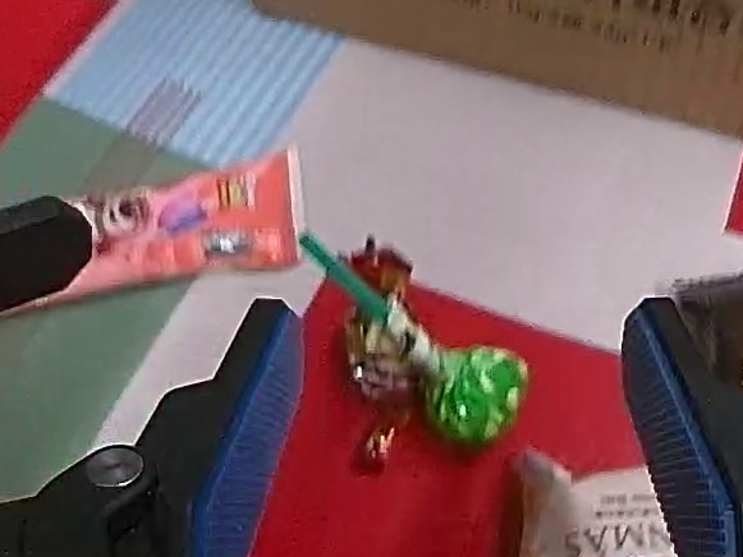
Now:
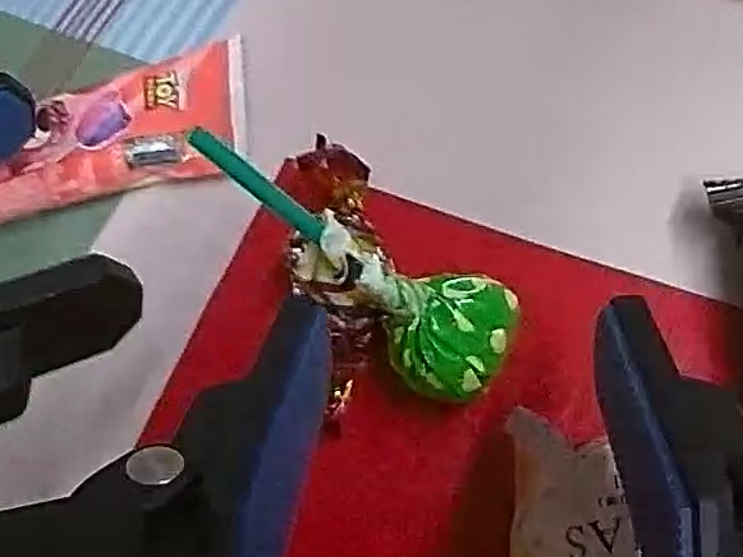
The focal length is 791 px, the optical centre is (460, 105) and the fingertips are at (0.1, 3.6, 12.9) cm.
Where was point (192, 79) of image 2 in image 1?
[258, 185]
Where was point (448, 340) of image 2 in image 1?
[475, 397]
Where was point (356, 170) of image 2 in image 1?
[400, 266]
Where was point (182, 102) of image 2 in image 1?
[251, 204]
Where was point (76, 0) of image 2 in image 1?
[145, 105]
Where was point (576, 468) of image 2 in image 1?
[572, 492]
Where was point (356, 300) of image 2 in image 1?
[404, 367]
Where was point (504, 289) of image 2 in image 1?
[518, 359]
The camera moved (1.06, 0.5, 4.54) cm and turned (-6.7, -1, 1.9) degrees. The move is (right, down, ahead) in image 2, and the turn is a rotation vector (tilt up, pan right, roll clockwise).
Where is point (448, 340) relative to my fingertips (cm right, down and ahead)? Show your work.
Match in image 1: (475, 397)
Lens distortion: small
Without the rotation = (475, 397) rotated by (6.7, 1, -1.9) degrees = (496, 295)
Shift in x = 496 - 448 = 48 px
Pixels from centre = 496 - 460 = 36 px
Depth = (focal length * move right - pixels from centre * move ahead) / shift = (791 * 1.06 - 36 * 4.54) / 48 = (838.46 - 163.44) / 48 = 675.02 / 48 = 14.1 cm
Right of the camera = (x - centre x) * depth / focal length = (448 - 460) * 14.1 / 791 = -0.2 cm
Down from the camera = (y - centre y) * depth / focal length = (340 - 105) * 14.1 / 791 = 4.2 cm
Offset = (right, down, depth) - fingertips = (-0.2, 4.2, 14.1) - (0.1, 3.6, 12.9) = (-0.3, 0.6, 1.2) cm
Is that point where the fingertips would close? maybe
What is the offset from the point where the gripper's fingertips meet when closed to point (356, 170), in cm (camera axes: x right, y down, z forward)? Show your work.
Match in image 1: (400, 266)
Lens distortion: small
Without the rotation = (400, 266) rotated by (6.7, 1, -1.9) degrees = (419, 173)
Shift in x = 419 - 356 = 63 px
Pixels from centre = 419 - 460 = -41 px
Depth = (focal length * move right - pixels from centre * move ahead) / shift = (791 * 1.06 - (-41) * 4.54) / 63 = (838.46 - (-186.14)) / 63 = 1024.6 / 63 = 16.3 cm
Right of the camera = (x - centre x) * depth / focal length = (356 - 460) * 16.3 / 791 = -2.1 cm
Down from the camera = (y - centre y) * depth / focal length = (170 - 105) * 16.3 / 791 = 1.3 cm
Offset = (right, down, depth) - fingertips = (-2.1, 1.3, 16.3) - (0.1, 3.6, 12.9) = (-2.2, -2.3, 3.4) cm
Is that point where the fingertips would close? no
